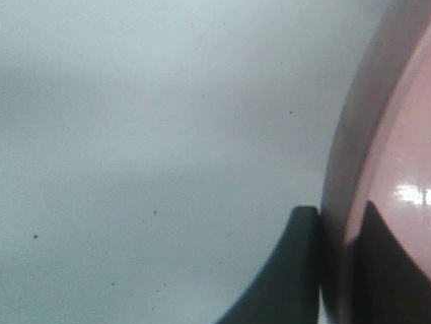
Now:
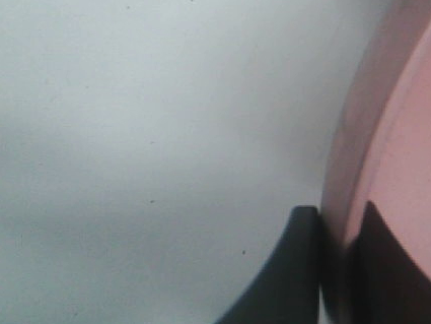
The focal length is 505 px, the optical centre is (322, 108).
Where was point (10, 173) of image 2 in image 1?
[186, 119]
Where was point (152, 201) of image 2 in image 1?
[291, 123]
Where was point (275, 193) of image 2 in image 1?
hidden
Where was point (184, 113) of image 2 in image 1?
[303, 44]
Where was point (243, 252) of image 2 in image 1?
hidden
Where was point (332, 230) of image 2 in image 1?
on the gripper
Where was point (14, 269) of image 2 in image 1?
[202, 193]
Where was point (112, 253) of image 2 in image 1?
[268, 169]
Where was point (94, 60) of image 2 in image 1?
[229, 13]
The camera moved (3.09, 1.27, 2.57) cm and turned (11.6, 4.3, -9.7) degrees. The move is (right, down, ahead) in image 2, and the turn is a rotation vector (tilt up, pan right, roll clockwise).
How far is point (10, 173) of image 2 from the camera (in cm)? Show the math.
Same point in image 1: (186, 119)
Lens distortion: small
Without the rotation = (186, 119) rotated by (-11.6, -4.3, 9.7) degrees = (132, 196)
Parallax in x = 132 - 10 = 122 px
Pixels from centre = 132 - 322 = -190 px
Depth = (focal length × move right - pixels from centre × move ahead) / parallax = (505 × 3.09 - (-190) × 2.57) / 122 = (1560.45 - (-488.3)) / 122 = 2048.75 / 122 = 16.8 cm
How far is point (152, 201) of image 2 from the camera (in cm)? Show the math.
Same point in image 1: (291, 123)
Lens distortion: small
Without the rotation = (291, 123) rotated by (-11.6, -4.3, 9.7) degrees = (240, 218)
Parallax in x = 240 - 152 = 88 px
Pixels from centre = 240 - 322 = -82 px
Depth = (focal length × move right - pixels from centre × move ahead) / parallax = (505 × 3.09 - (-82) × 2.57) / 88 = (1560.45 - (-210.74)) / 88 = 1771.19 / 88 = 20.1 cm
